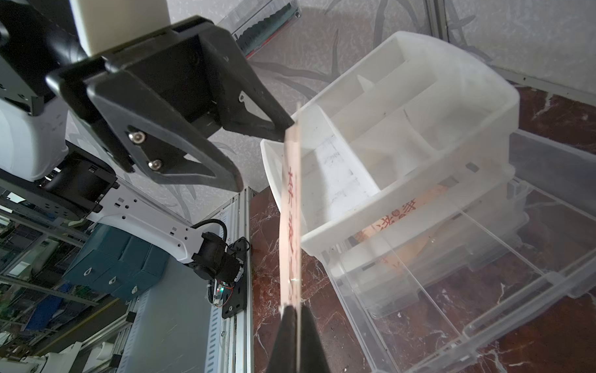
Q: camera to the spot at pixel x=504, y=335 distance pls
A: 0.271 metres from the camera.
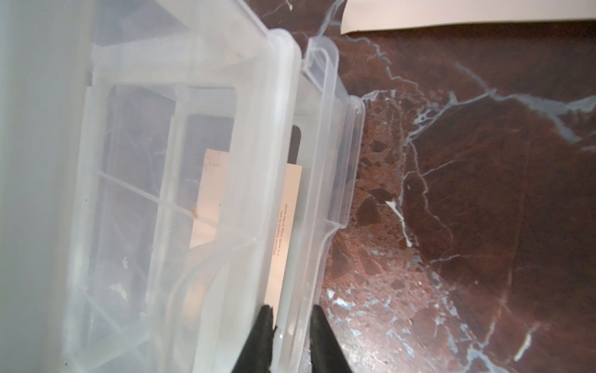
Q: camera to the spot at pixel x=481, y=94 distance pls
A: 0.116 metres from the camera.
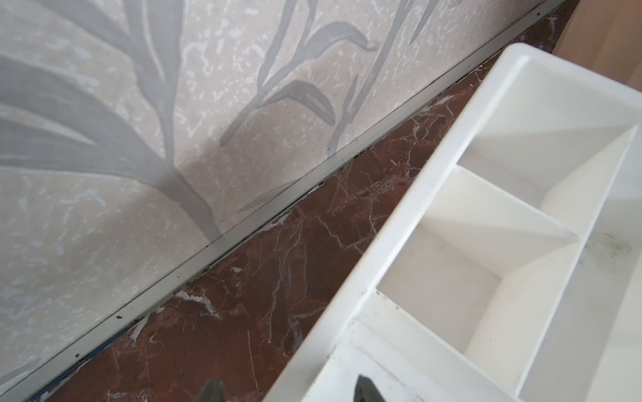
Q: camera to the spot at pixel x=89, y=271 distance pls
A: 0.295 metres from the camera.
